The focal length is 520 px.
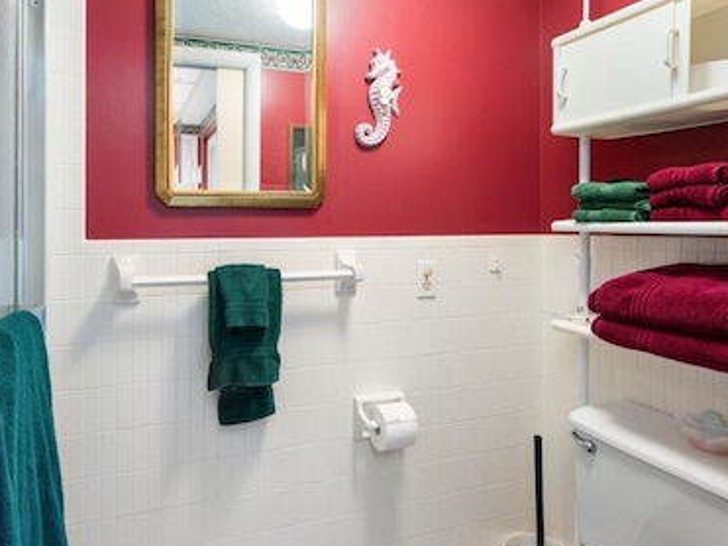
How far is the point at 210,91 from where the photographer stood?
133 cm

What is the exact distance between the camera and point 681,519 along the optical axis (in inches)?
48.2

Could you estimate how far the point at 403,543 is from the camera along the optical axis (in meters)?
1.68

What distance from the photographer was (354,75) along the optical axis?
1.53 meters

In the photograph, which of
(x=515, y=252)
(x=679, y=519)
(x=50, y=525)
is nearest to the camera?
(x=50, y=525)

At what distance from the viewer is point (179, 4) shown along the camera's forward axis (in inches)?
50.1

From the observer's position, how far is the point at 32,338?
86 centimetres

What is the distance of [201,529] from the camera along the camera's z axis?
1394mm

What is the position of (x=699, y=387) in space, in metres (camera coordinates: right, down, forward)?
(0.81, 0.28, 1.42)

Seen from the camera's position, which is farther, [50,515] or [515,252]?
[515,252]

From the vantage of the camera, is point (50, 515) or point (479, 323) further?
point (479, 323)

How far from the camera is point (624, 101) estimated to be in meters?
1.32

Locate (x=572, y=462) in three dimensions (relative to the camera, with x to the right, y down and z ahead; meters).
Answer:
(0.64, 0.60, 1.80)

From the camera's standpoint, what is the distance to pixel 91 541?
1264 mm

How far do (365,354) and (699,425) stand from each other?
0.80m

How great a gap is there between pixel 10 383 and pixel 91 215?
2.27 feet

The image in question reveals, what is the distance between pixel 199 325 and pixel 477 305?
90 centimetres

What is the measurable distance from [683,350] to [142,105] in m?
1.34

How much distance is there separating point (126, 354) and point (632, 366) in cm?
139

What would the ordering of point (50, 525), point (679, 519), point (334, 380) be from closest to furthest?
1. point (50, 525)
2. point (679, 519)
3. point (334, 380)

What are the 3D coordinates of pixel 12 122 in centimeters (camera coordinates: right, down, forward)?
(-74, -32, 97)

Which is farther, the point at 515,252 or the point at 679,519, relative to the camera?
the point at 515,252

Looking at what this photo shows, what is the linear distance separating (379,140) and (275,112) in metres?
0.33
